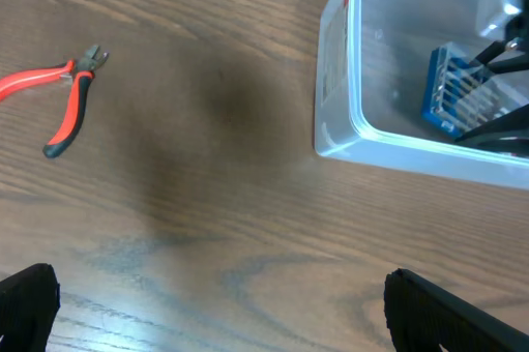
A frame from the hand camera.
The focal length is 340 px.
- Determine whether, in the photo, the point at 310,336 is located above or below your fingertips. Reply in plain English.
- In the photo, the point at 310,336 is below the fingertips.
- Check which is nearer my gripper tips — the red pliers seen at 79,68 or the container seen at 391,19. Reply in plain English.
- The closer one is the red pliers.
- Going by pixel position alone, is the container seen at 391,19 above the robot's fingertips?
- Yes.
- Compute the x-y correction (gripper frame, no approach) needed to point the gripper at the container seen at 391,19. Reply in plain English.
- You'd move 7.3 inches to the right and 2.2 inches up.
